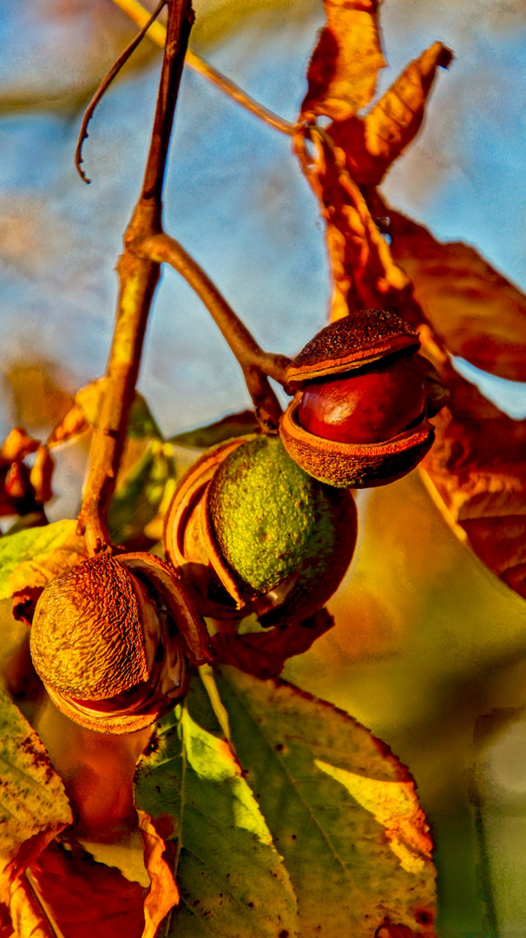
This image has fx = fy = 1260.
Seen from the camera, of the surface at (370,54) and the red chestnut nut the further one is the surface at (370,54).
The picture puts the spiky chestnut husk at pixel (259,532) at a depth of 26.7 cm.
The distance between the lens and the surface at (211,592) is 28.2 cm.
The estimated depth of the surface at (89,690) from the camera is 25.1 cm.
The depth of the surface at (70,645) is 24.9 cm.
